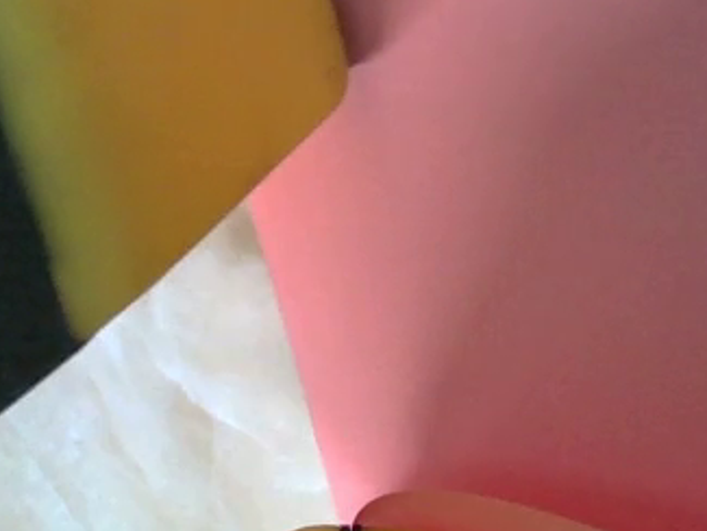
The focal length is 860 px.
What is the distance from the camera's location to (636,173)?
0.072m

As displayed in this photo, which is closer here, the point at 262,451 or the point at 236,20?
the point at 236,20

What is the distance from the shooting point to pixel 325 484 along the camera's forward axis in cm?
11.6

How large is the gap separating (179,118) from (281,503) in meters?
0.077

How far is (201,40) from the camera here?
0.066 meters

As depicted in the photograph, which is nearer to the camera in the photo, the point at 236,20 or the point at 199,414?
the point at 236,20

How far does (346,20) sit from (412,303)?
0.101 feet

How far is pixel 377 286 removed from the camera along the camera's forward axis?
0.316ft

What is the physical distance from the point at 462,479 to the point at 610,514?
0.058ft

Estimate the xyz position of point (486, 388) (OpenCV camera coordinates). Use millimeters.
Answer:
(14, 13, 91)

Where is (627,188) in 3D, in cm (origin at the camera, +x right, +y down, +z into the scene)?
(2.3, -0.7, 7.3)

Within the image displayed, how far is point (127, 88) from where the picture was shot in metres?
0.059

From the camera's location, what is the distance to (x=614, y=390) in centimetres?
8.0

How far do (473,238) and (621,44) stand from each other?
0.024 m

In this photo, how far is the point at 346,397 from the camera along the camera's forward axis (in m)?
0.106

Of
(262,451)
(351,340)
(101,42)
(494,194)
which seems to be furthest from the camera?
(262,451)

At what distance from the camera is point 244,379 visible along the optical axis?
0.120 meters

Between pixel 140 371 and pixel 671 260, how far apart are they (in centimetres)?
9.2

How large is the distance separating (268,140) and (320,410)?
48mm

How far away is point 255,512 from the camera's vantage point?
13.0cm

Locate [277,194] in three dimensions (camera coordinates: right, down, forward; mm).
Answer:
(-9, -8, 102)

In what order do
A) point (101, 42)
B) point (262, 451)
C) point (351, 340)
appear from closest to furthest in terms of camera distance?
point (101, 42) < point (351, 340) < point (262, 451)

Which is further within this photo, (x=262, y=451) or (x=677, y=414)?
(x=262, y=451)
